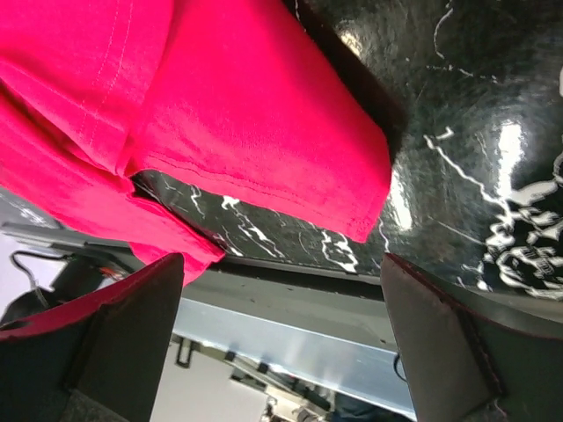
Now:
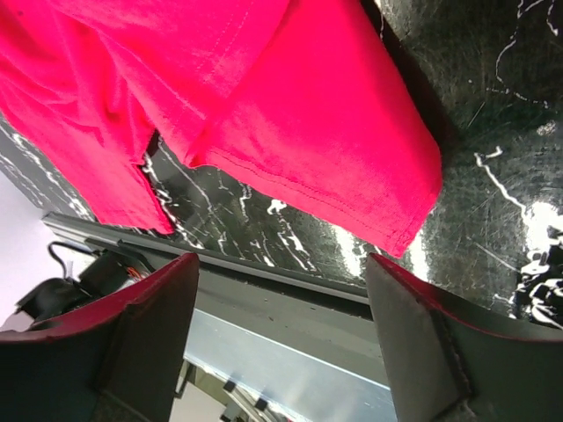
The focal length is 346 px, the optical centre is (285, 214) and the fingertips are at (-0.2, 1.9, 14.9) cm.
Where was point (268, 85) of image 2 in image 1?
[184, 84]
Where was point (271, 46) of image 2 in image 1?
[174, 39]
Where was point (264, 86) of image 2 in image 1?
[179, 85]
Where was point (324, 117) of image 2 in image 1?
[253, 113]
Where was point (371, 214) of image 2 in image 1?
[326, 204]
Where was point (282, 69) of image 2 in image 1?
[194, 64]
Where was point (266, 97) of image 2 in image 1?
[185, 96]
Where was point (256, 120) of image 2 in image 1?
[182, 121]
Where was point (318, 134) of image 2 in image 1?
[252, 131]
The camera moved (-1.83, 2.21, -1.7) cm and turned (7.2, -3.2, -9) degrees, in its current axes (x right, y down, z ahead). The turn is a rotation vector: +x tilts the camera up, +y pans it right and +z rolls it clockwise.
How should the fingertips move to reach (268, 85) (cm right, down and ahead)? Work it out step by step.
In image 1: (184, 84)
Lens distortion: small
Corrected for the turn = (184, 84) rotated by (-7.2, 3.2, 9) degrees = (225, 121)
Disparity in x = 225 - 268 = -43 px
Pixels from centre = 225 - 285 = -60 px
Depth = (focal length * move right - pixels from centre * move ahead) / disparity = (346 * (-1.83) - (-60) * (-1.7)) / (-43) = (-633.18 - 102) / (-43) = -735.18 / (-43) = 17.1 cm
Right of the camera = (x - centre x) * depth / focal length = (268 - 285) * 17.1 / 346 = -0.8 cm
Down from the camera = (y - centre y) * depth / focal length = (85 - 214) * 17.1 / 346 = -6.4 cm
From the fingertips = (right, down, depth) - fingertips = (-0.8, -6.4, 17.1) - (-0.2, 1.9, 14.9) = (-0.6, -8.3, 2.2) cm
Between the fingers? no
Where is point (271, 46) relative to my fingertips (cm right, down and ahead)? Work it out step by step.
In image 1: (174, 39)
Lens distortion: small
Corrected for the turn = (174, 39) rotated by (-7.2, 3.2, 9) degrees = (224, 80)
Disparity in x = 224 - 271 = -47 px
Pixels from centre = 224 - 285 = -61 px
Depth = (focal length * move right - pixels from centre * move ahead) / disparity = (346 * (-1.83) - (-61) * (-1.7)) / (-47) = (-633.18 - 103.7) / (-47) = -736.88 / (-47) = 15.7 cm
Right of the camera = (x - centre x) * depth / focal length = (271 - 285) * 15.7 / 346 = -0.6 cm
Down from the camera = (y - centre y) * depth / focal length = (46 - 214) * 15.7 / 346 = -7.6 cm
From the fingertips = (right, down, depth) - fingertips = (-0.6, -7.6, 15.7) - (-0.2, 1.9, 14.9) = (-0.4, -9.5, 0.8) cm
Between the fingers? no
